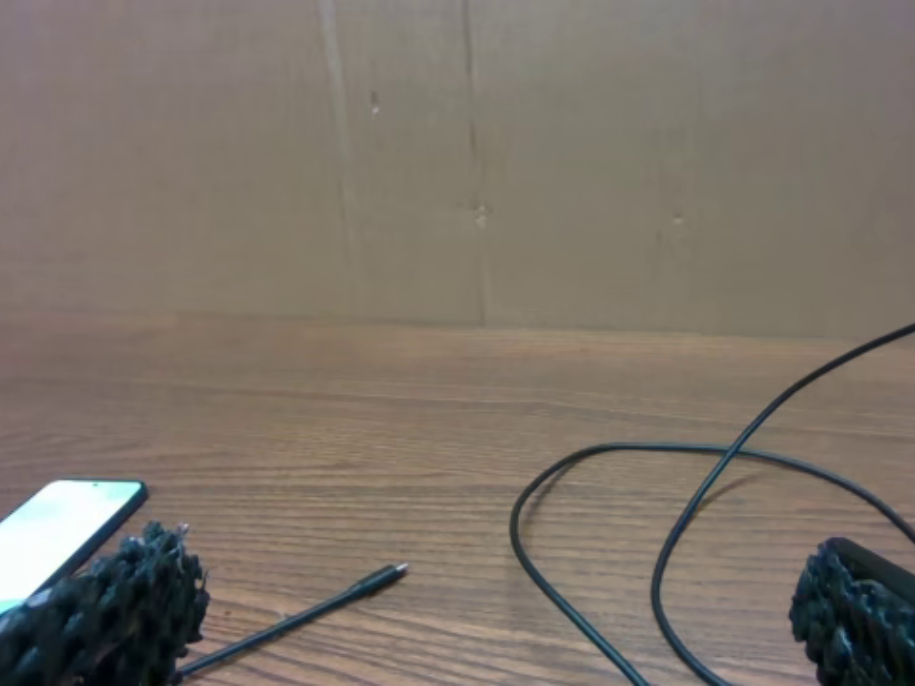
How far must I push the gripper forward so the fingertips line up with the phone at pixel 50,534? That'd be 220 millimetres.
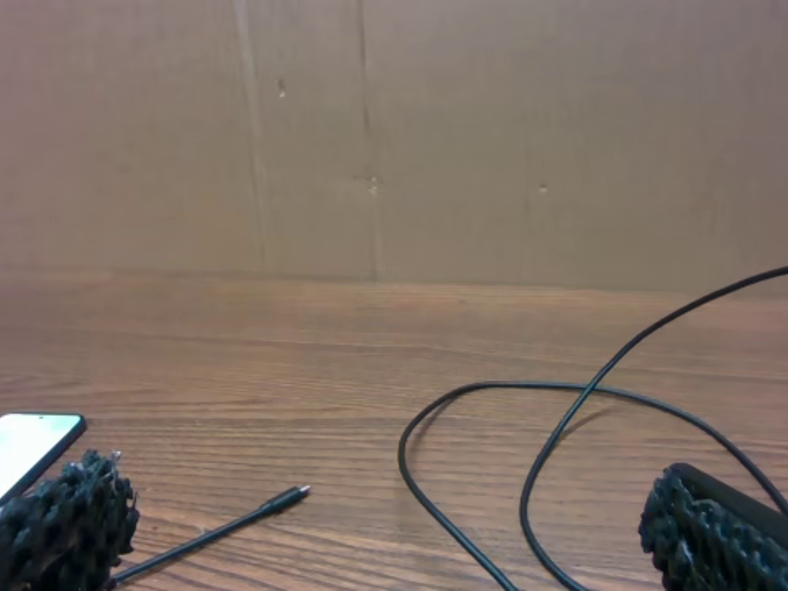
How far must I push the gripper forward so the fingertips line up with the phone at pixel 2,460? That'd be 220 millimetres.
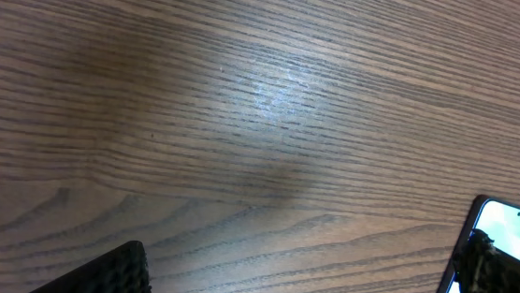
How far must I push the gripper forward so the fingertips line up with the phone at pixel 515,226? That'd be 111 millimetres.
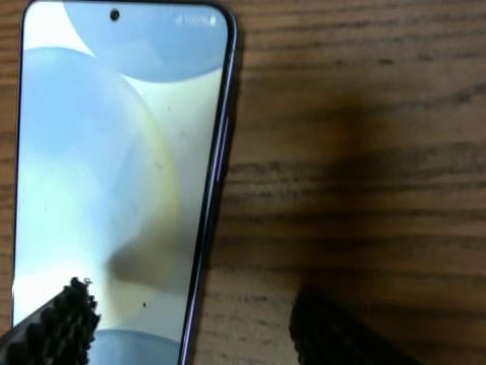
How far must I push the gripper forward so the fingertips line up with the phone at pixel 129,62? That'd be 31 millimetres.
